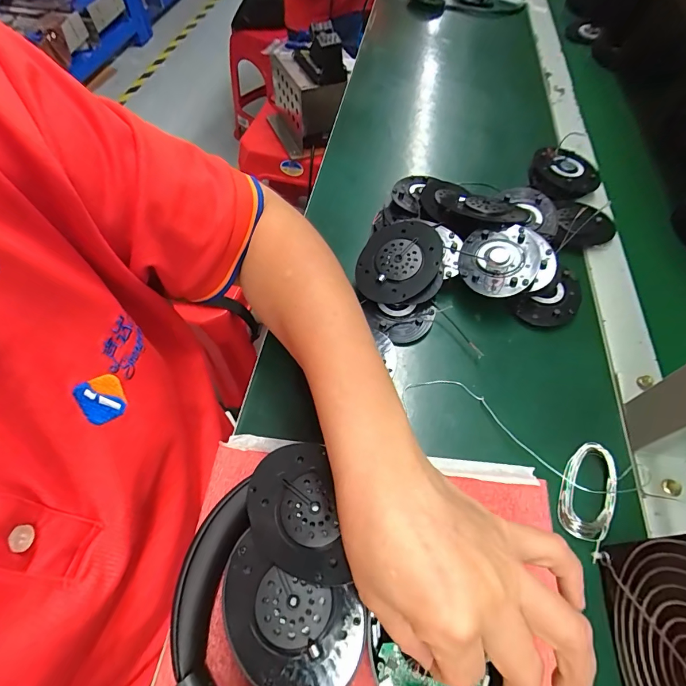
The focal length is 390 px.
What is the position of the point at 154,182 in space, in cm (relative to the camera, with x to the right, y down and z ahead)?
(-10.7, -9.1, 22.3)

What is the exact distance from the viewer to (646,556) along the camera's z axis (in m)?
0.215

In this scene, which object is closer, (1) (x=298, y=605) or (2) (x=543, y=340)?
(1) (x=298, y=605)

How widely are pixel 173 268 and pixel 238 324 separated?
1.598ft

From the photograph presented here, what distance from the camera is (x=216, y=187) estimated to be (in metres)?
0.255

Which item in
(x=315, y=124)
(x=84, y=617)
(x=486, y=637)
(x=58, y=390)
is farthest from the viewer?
(x=315, y=124)

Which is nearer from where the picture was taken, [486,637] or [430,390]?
[486,637]

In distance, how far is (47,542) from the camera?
197 mm

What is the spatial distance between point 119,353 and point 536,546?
24.5 centimetres

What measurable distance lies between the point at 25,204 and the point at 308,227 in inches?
6.47

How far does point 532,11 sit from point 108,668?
1.047 meters

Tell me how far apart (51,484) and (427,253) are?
0.310 m

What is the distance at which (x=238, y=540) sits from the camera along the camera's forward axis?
0.230 metres

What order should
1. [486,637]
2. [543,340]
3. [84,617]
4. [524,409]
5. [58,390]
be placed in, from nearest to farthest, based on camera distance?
[486,637] → [58,390] → [84,617] → [524,409] → [543,340]

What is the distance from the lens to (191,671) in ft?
0.657

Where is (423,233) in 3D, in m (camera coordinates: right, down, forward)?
(0.074, -0.101, 0.360)

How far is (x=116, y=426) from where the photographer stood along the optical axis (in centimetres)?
22.3

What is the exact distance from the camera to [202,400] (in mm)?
333

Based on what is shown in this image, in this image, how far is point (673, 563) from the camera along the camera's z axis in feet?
0.650

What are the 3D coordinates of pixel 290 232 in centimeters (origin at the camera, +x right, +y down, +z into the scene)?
(-3.7, -7.7, 27.3)

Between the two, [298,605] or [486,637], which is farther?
[298,605]

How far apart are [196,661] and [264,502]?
82 millimetres

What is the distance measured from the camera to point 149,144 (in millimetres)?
224
